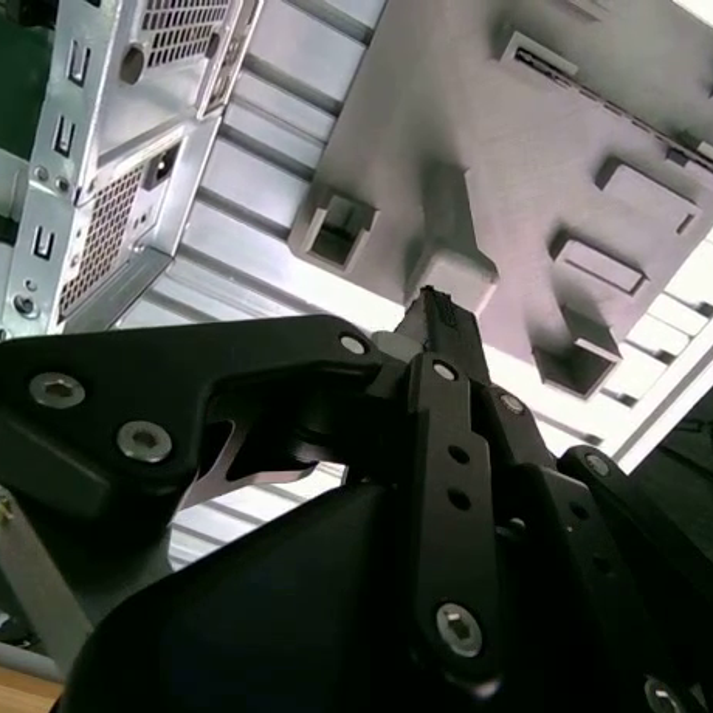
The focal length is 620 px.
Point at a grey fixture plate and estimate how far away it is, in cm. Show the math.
Pixel: (434, 96)
Edges: (360, 72), (707, 231)
Size in pixels = sqrt((707 - 360)^2 + (231 - 72)^2) = 382 px
Real size: about 21.5 cm
Depth = focal length * real size / size in pixels = 620 * 21.5 / 382 = 34.9 cm
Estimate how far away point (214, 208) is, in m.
0.37
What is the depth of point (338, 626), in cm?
6.6
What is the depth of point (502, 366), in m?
0.42
